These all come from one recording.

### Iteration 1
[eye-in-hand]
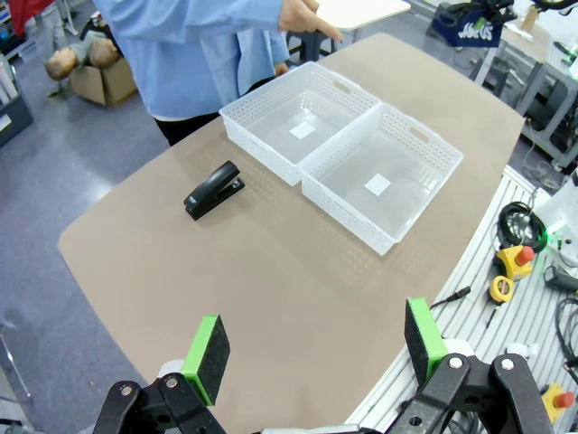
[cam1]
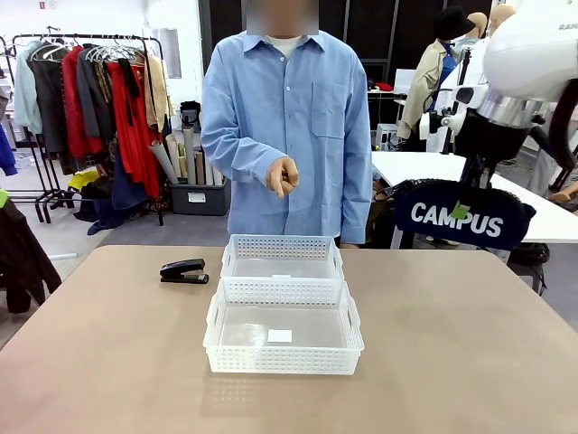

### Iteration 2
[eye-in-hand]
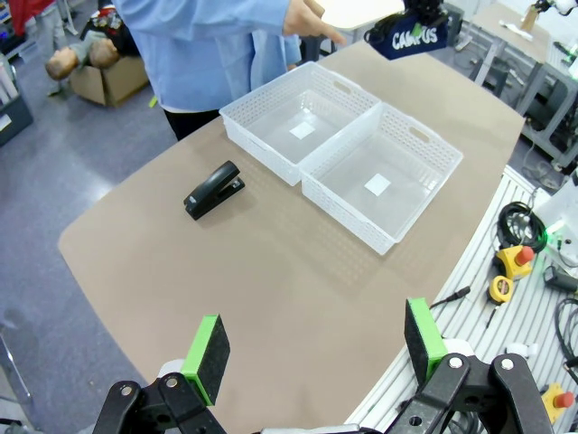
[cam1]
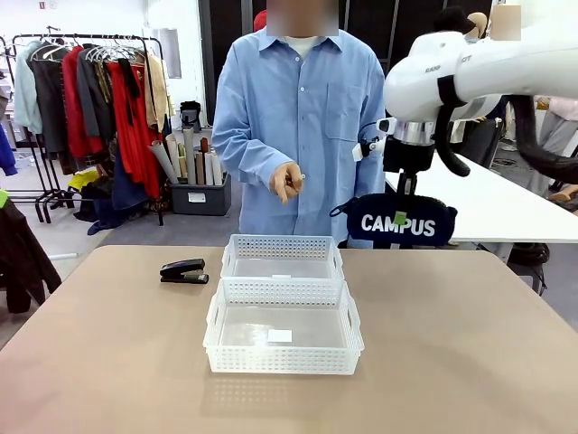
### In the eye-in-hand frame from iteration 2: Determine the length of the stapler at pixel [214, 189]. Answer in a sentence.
I'd put the stapler at pixel [214, 189] at 119 millimetres.

